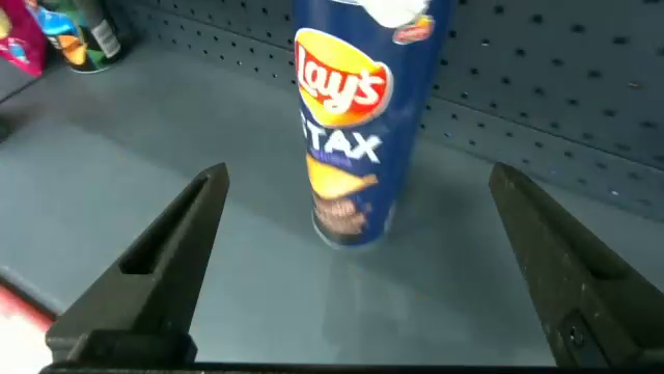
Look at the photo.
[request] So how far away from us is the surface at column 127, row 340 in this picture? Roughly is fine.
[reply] The surface at column 127, row 340 sits about 6cm away.
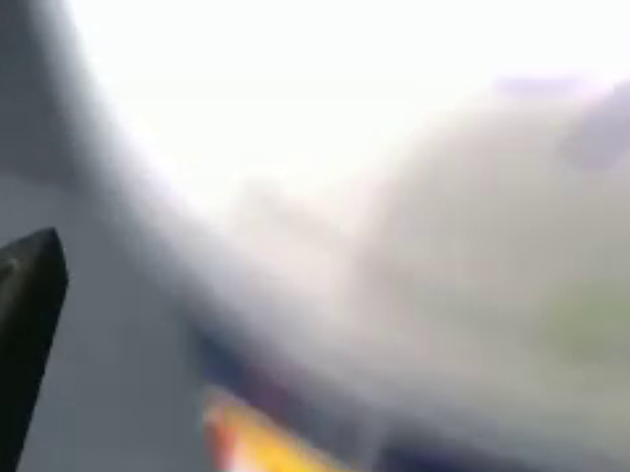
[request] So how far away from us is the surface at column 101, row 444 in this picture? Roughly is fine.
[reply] The surface at column 101, row 444 sits about 25cm away.
